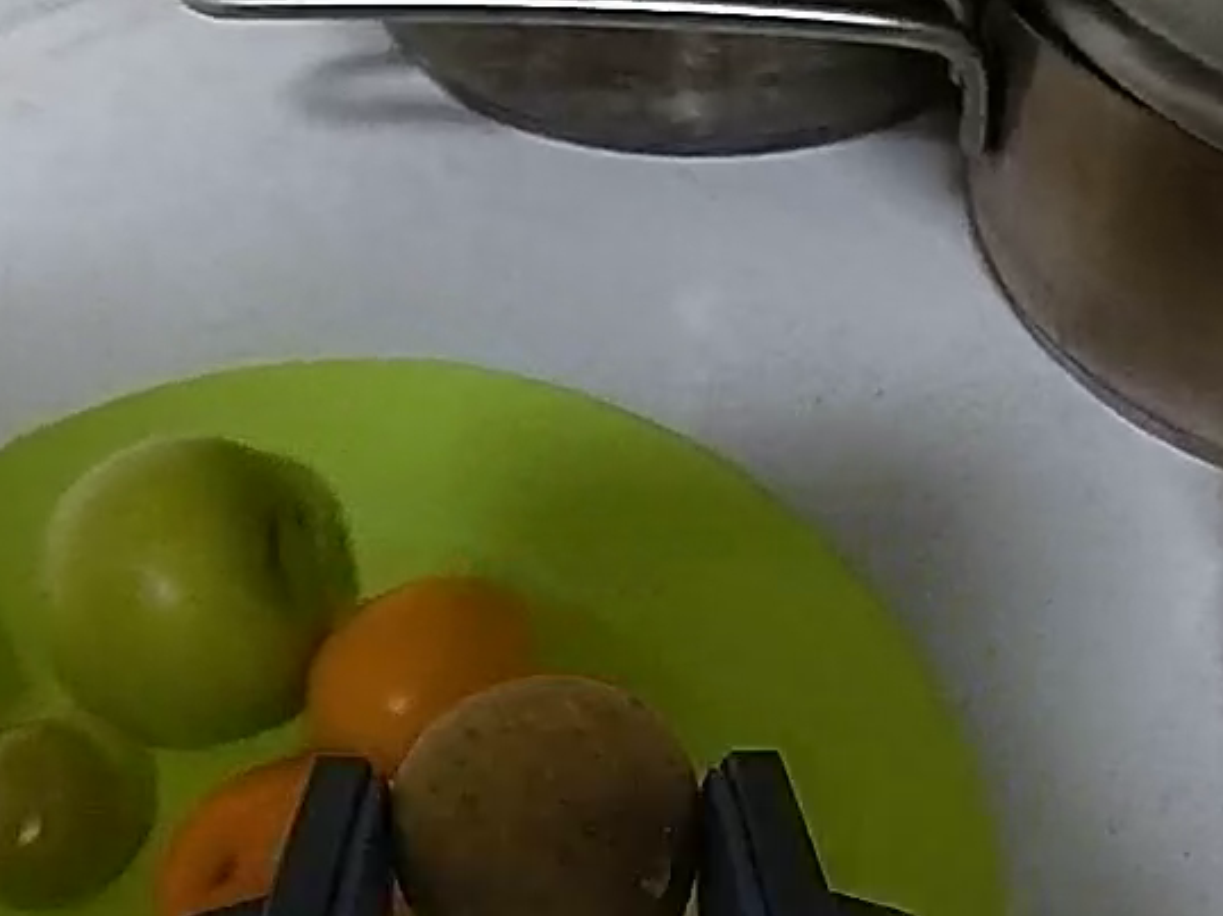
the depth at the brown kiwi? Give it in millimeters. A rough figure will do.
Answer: 112mm
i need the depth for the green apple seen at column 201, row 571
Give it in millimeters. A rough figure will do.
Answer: 205mm
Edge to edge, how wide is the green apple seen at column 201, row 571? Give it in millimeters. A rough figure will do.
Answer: 51mm
